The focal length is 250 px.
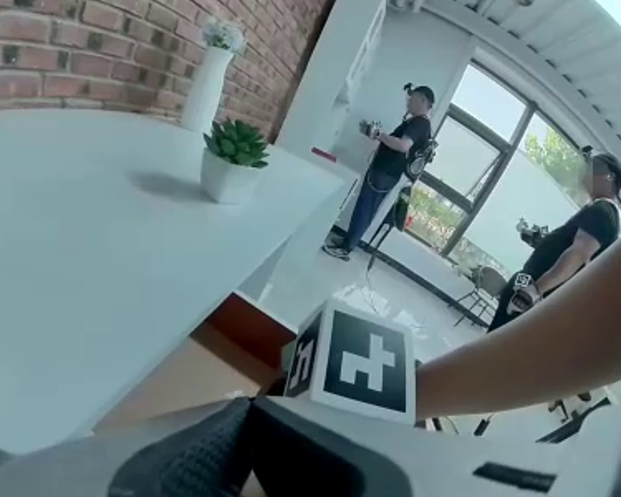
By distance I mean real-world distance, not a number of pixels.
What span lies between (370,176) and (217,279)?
93.59 inches

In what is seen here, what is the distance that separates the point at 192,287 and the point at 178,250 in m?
0.037

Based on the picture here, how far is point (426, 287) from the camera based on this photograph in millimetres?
3186

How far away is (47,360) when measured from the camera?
5.4cm

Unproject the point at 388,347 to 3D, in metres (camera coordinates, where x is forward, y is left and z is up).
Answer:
(0.145, -0.048, -0.057)

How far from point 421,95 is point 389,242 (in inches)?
64.83

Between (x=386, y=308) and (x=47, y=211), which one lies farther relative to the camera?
(x=386, y=308)

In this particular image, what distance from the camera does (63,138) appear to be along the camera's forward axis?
0.746 feet

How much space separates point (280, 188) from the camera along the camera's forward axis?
1.502 feet

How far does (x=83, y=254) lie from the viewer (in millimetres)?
105

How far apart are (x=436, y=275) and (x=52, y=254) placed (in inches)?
137.40

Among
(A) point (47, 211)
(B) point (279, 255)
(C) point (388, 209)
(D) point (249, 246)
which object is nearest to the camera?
(A) point (47, 211)

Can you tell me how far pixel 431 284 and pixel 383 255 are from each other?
0.720 meters

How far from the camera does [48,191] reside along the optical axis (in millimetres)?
130

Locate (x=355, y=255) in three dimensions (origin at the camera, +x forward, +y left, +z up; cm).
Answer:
(289.1, -50.4, -8.1)

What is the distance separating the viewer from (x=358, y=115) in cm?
278.5

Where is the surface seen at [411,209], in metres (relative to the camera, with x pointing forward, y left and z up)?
(3.210, -1.275, 0.495)

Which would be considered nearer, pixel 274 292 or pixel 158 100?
pixel 158 100

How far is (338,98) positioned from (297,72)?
0.398 meters

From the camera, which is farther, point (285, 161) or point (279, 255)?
point (279, 255)

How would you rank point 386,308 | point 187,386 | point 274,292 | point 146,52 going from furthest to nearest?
point 386,308 > point 274,292 > point 146,52 > point 187,386

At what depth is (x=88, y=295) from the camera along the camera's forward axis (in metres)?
0.087

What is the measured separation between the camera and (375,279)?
260.1cm
